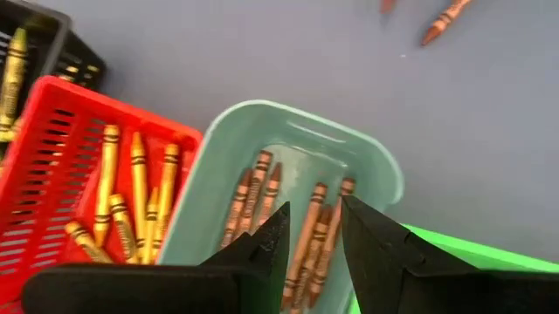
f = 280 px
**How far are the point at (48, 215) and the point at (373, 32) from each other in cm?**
The point at (373, 32) lies at a distance from the point at (48, 215) of about 26.5 centimeters.

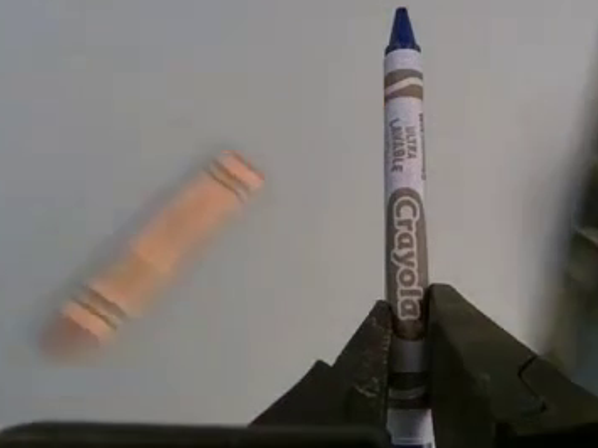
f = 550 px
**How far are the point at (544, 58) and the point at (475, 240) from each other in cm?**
The point at (475, 240) lies at a distance from the point at (544, 58) of about 11.3 centimeters.

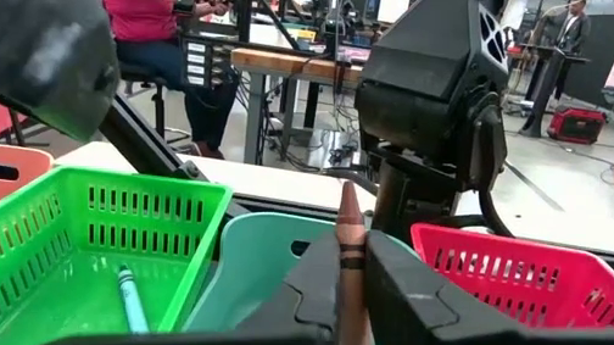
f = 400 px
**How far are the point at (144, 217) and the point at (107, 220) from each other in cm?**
The point at (107, 220) lies at a distance from the point at (144, 217) of about 2.4 centimeters.

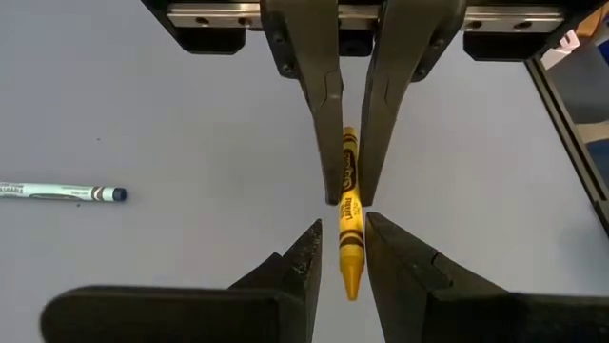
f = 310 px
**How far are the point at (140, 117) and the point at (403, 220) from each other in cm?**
The point at (403, 220) lies at a distance from the point at (140, 117) of about 20.1 centimeters.

